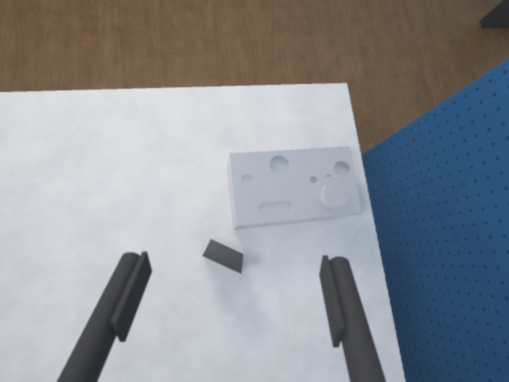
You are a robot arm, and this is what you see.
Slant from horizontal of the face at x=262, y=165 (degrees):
0
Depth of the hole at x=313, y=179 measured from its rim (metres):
0.008
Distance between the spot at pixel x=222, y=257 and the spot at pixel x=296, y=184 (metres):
0.169
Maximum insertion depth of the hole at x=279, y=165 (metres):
0.011
